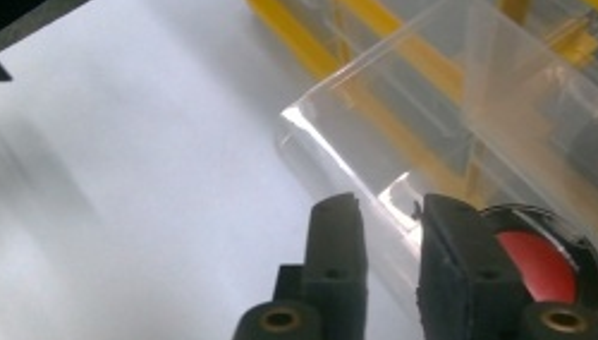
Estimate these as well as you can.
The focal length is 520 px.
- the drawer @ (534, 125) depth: 203 millimetres.
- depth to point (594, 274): 179 millimetres.
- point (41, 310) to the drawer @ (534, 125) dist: 330 millimetres.
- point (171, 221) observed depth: 373 millimetres.
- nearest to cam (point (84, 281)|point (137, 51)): Point (84, 281).
